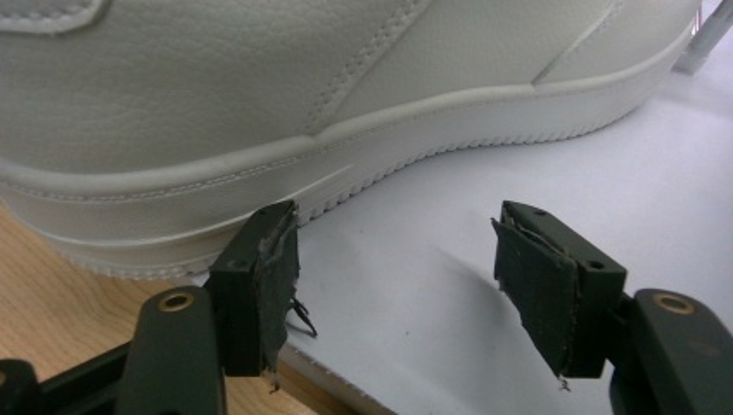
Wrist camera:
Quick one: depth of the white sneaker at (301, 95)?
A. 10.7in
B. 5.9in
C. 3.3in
C
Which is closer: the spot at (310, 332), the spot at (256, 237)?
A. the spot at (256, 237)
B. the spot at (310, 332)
A
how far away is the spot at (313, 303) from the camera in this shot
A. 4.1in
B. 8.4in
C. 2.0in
A
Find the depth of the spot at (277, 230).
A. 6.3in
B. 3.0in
B
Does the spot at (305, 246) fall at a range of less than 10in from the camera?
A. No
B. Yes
B
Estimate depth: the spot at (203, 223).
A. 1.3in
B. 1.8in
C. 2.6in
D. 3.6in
D
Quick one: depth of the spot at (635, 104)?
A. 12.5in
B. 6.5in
B
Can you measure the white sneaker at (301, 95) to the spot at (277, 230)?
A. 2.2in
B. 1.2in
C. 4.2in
B
